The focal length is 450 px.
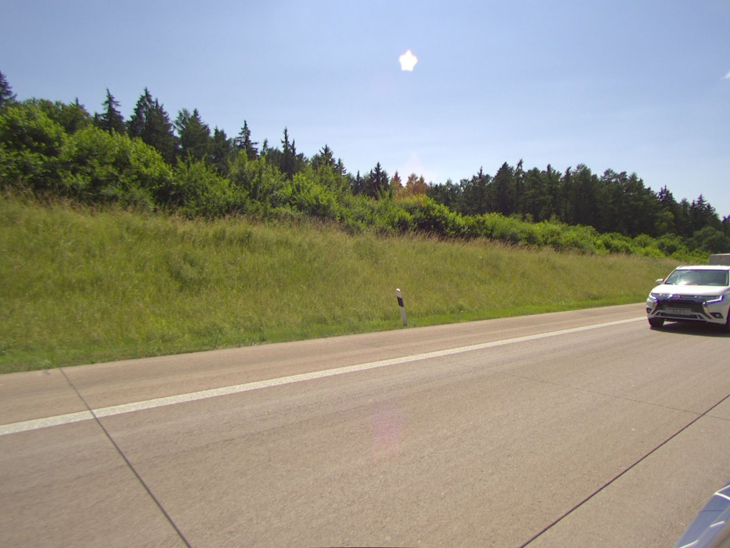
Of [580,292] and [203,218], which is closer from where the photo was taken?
[203,218]

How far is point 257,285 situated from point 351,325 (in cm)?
438

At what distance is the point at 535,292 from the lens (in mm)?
21873

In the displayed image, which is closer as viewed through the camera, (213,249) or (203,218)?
(213,249)

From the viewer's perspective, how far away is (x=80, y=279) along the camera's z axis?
11.5 meters

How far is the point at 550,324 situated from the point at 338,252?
28.1ft

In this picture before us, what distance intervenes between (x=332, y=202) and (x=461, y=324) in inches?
561

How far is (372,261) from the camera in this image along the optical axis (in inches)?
744

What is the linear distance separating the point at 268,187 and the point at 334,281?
9.20 m

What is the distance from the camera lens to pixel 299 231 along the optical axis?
1906 cm

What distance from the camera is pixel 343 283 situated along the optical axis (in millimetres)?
16331

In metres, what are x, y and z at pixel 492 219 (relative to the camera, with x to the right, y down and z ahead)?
(9.31, -3.80, 33.00)

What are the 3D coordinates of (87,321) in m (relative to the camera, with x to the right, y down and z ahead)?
(-6.18, 1.01, 10.12)

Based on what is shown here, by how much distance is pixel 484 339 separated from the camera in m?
9.47

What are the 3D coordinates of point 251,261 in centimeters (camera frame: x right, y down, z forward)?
(-391, -41, 1556)

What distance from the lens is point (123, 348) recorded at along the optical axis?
8.15 m

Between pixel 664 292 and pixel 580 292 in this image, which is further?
pixel 580 292

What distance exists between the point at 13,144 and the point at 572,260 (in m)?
31.5

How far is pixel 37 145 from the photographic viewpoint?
16.2 metres

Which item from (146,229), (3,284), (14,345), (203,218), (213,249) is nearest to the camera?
(14,345)

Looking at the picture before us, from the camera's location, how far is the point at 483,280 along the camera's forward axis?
21938mm

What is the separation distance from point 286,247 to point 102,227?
608cm

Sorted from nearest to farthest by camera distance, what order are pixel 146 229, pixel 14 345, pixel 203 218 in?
pixel 14 345 → pixel 146 229 → pixel 203 218
